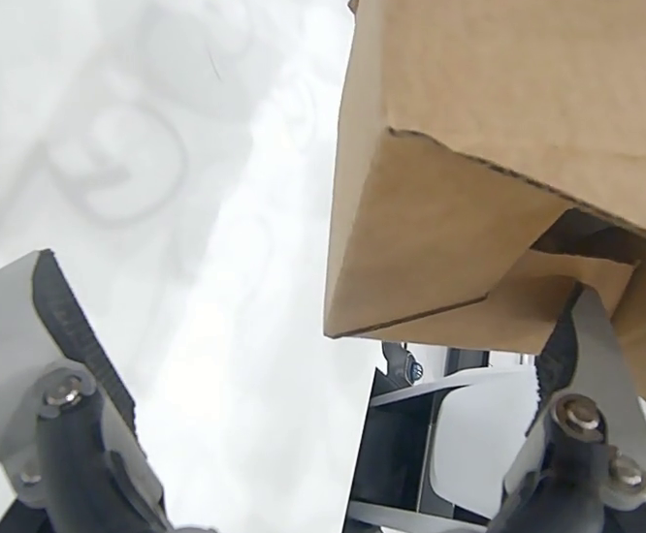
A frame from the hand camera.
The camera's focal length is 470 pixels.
is the carton located at <562, 84> further away than 5 in from cam
Return a boolean. False
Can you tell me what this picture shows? Two grey and black gripper jaws reach toward a brown cardboard box above a shiny, pale surface, with some black and white equipment visible below the box.
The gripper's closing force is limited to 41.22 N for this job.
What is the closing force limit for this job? The closing force limit is 41.22 N.
In the actual world, the carton located at <562, 84> is how far from the surface at <28, 85>? Use a full sentence. Measured point to point, the carton located at <562, 84> and the surface at <28, 85> are 9.4 in apart.
Which one is more in the foreground, the surface at <621, 268> or the surface at <616, 403>? Use a full sentence. For the surface at <621, 268> versus the surface at <616, 403>, closer to the camera is the surface at <616, 403>.
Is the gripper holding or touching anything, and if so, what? Its right jaw appears to touch the cardboard box.
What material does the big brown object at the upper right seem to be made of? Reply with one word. Cardboard
